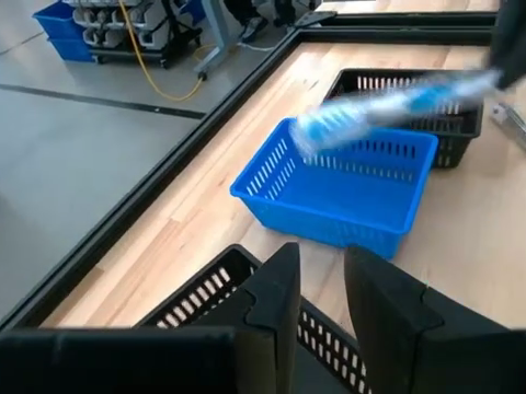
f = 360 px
L/R of the black bin located at (381, 77) w.r.t. gripper:
Right.
TCP lateral offset to the blue bin located at (338, 198):
Right: 1.4 inches.
end effector advance needed to reach the blue bin located at (338, 198):
9.1 inches.
